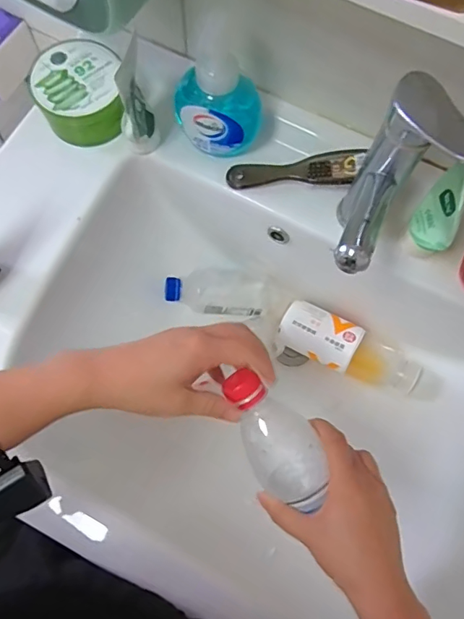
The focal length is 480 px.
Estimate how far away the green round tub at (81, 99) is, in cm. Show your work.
Endpoints: (77, 38), (77, 146)
Actual size ≈ 12.2 cm
Size in pixels = 146 - 38 = 108 px
Distance from the camera = focal length * actual size / size in pixels = 480 * 12.2 / 108 = 54.2 cm
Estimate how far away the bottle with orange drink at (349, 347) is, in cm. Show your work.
Endpoints: (281, 318), (420, 377)
Actual size ≈ 19.9 cm
Size in pixels = sqrt((420 - 281)^2 + (377 - 318)^2) = 151 px
Distance from the camera = focal length * actual size / size in pixels = 480 * 19.9 / 151 = 63.3 cm
